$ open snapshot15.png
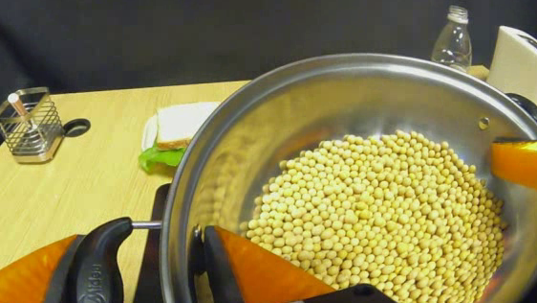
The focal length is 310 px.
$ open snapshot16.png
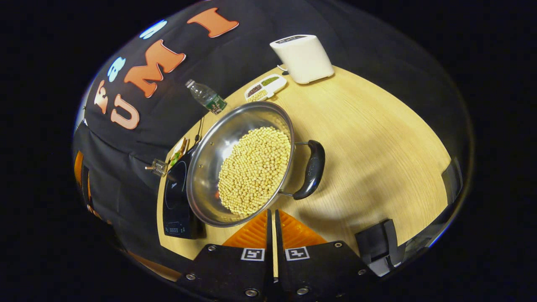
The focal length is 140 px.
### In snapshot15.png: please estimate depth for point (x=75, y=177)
15.2 inches

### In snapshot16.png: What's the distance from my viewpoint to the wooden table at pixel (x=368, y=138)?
6.5 inches

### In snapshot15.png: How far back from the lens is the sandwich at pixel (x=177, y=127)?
17.2 inches

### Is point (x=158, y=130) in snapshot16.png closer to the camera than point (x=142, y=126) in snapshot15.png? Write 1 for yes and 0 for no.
0

